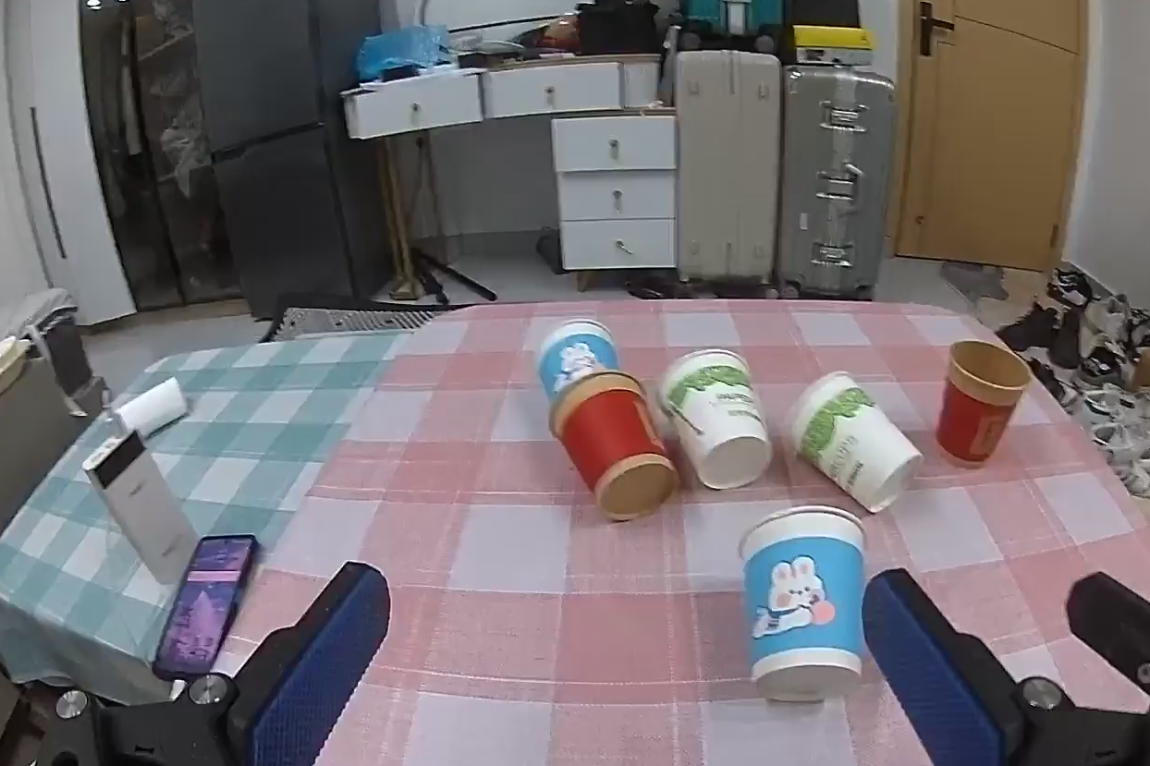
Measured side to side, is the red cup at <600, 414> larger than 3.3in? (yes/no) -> no
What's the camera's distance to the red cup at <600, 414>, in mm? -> 379mm
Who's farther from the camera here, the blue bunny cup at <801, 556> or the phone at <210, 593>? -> the phone
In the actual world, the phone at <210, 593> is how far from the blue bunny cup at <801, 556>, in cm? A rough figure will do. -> 50cm
